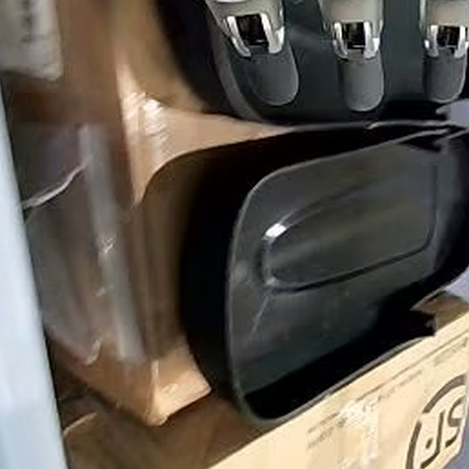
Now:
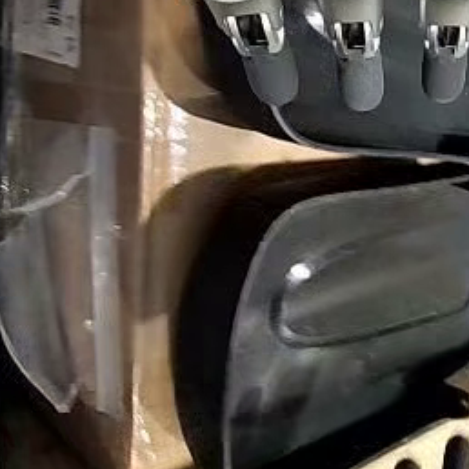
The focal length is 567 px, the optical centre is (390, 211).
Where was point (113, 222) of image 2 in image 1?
[112, 205]
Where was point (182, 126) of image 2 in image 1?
[160, 118]
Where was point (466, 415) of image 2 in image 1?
[433, 334]
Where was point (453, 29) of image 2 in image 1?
on the gripper
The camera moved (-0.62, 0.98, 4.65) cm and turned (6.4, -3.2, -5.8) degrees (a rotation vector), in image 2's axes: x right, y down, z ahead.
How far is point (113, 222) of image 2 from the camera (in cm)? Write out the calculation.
Same point in image 1: (112, 205)
Lens distortion: small
Without the rotation = (112, 205) rotated by (-6.4, 3.2, 5.8) degrees = (148, 242)
Shift in x = 148 - 113 = 35 px
Pixels from centre = 148 - 390 = -242 px
Depth = (focal length · move right - pixels from centre · move ahead) / shift = (567 · (-0.62) - (-242) · 4.65) / 35 = (-351.54 - (-1125.3)) / 35 = 773.76 / 35 = 22.1 cm
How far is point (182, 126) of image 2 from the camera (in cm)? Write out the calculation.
Same point in image 1: (160, 118)
Lens distortion: small
Without the rotation = (160, 118) rotated by (-6.4, 3.2, 5.8) degrees = (206, 163)
Shift in y = 163 - 126 = 37 px
Pixels from centre = 163 - 211 = -48 px
Depth = (focal length · move down - pixels from centre · move ahead) / shift = (567 · 0.98 - (-48) · 4.65) / 37 = (555.66 - (-223.2)) / 37 = 778.86 / 37 = 21.1 cm
